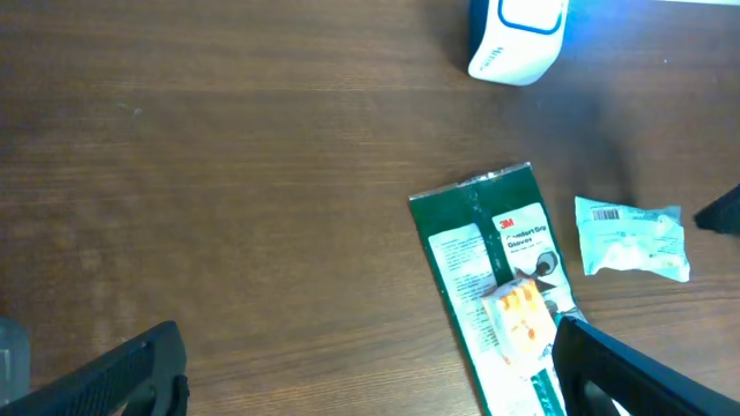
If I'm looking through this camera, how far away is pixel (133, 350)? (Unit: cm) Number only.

7.5

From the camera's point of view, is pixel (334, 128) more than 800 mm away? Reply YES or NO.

NO

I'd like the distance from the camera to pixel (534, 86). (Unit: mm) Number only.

455

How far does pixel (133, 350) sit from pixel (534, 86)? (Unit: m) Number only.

0.487

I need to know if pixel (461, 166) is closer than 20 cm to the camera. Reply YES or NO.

NO

